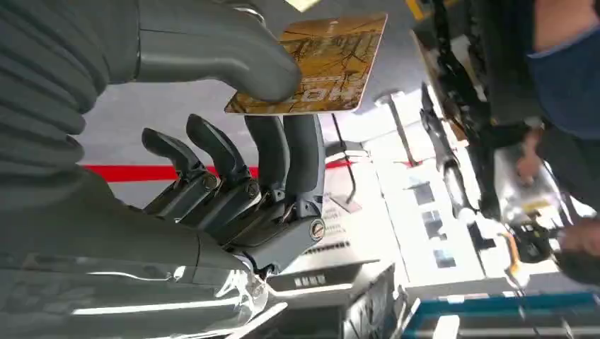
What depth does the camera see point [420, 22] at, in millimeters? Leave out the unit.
2366
